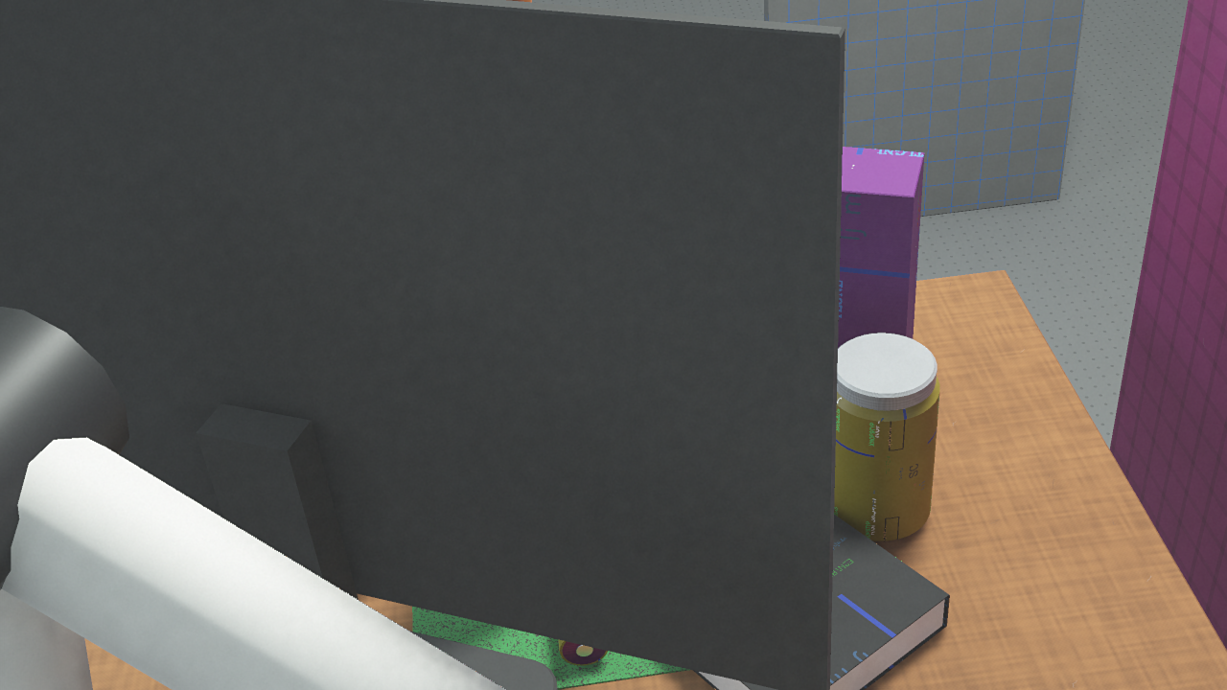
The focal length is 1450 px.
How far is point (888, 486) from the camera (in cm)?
100.7
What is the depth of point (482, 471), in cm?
73.9
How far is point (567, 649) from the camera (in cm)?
96.2
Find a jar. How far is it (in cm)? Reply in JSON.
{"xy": [885, 435], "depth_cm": 97.9}
